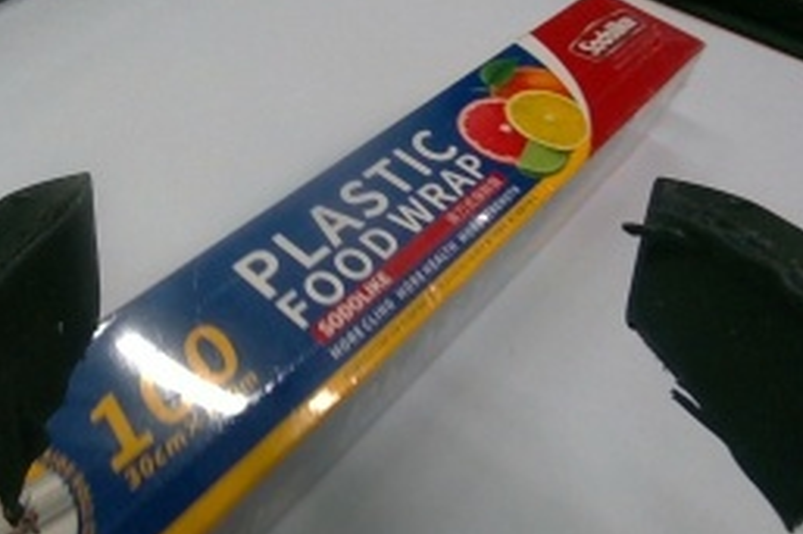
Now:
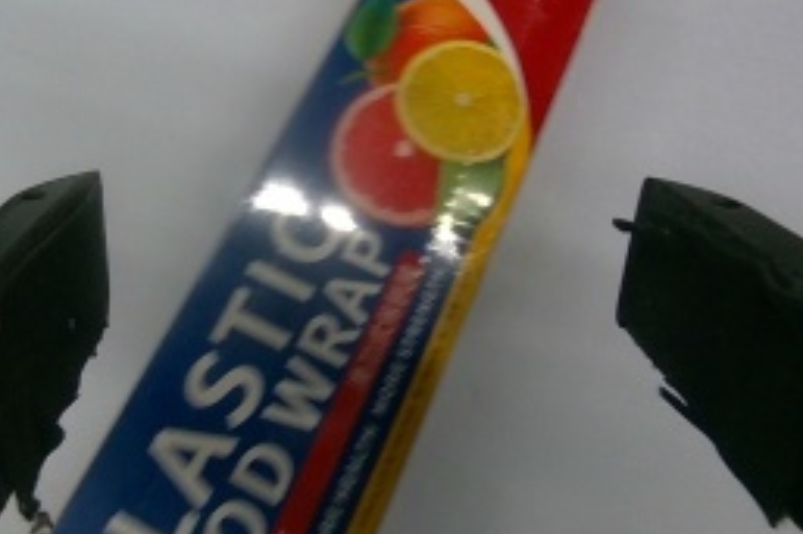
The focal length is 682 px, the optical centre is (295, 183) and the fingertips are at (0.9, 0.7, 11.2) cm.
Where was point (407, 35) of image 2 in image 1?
[519, 82]
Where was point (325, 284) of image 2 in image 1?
[440, 170]
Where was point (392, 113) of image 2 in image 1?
[501, 111]
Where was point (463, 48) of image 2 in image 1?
[554, 96]
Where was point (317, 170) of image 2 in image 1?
[446, 122]
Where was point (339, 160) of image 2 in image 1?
[462, 121]
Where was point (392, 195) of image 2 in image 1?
[492, 145]
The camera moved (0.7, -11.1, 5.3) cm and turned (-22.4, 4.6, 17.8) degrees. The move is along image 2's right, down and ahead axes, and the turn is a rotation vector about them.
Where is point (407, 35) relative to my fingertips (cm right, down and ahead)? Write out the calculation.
Match in image 1: (519, 82)
Lens distortion: small
Corrected for the turn = (519, 82) rotated by (22.4, -4.6, -17.8) degrees = (400, -283)
Parallax in y = -283 - 35 = -318 px
Pixels from centre = -283 - 183 = -466 px
Depth = (focal length · move down - pixels from centre · move ahead) / parallax = (682 · (-11.1) - (-466) · 5.3) / (-318) = (-7570.2 - (-2469.8)) / (-318) = -5100.4 / (-318) = 16.0 cm
Right of the camera = (x - centre x) · depth / focal length = (407 - 295) · 16.0 / 682 = 2.6 cm
Down from the camera = (y - centre y) · depth / focal length = (35 - 183) · 16.0 / 682 = -3.5 cm
From the fingertips = (right, down, depth) - fingertips = (2.6, -3.5, 16.0) - (0.9, 0.7, 11.2) = (1.7, -4.2, 4.8) cm
Would closing now pinch that exact spot? no
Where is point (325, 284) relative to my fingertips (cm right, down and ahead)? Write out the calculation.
Match in image 1: (440, 170)
Lens distortion: small
Corrected for the turn = (440, 170) rotated by (22.4, -4.6, -17.8) degrees = (340, -148)
Parallax in y = -148 - 284 = -432 px
Pixels from centre = -148 - 183 = -331 px
Depth = (focal length · move down - pixels from centre · move ahead) / parallax = (682 · (-11.1) - (-331) · 5.3) / (-432) = (-7570.2 - (-1754.3)) / (-432) = -5815.9 / (-432) = 13.5 cm
Right of the camera = (x - centre x) · depth / focal length = (325 - 295) · 13.5 / 682 = 0.6 cm
Down from the camera = (y - centre y) · depth / focal length = (284 - 183) · 13.5 / 682 = 2.0 cm
From the fingertips = (right, down, depth) - fingertips = (0.6, 2.0, 13.5) - (0.9, 0.7, 11.2) = (-0.3, 1.3, 2.3) cm
Would closing now pinch that exact spot? no
